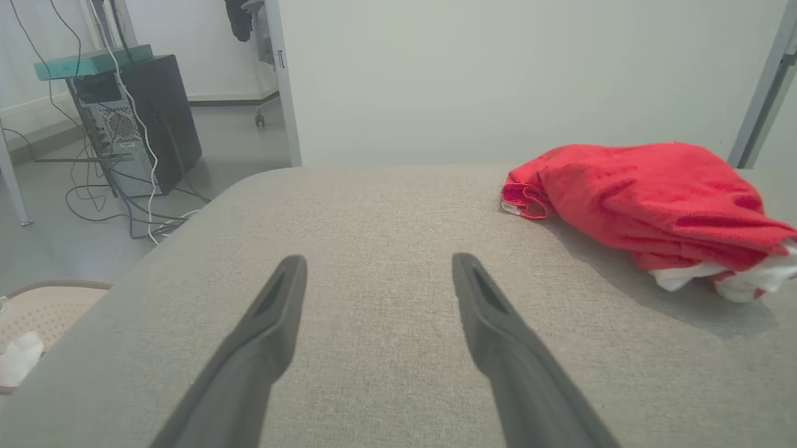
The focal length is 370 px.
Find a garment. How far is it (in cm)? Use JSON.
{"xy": [655, 203], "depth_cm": 24.6}
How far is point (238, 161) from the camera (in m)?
1.88
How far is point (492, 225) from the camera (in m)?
0.37
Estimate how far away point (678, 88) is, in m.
0.72
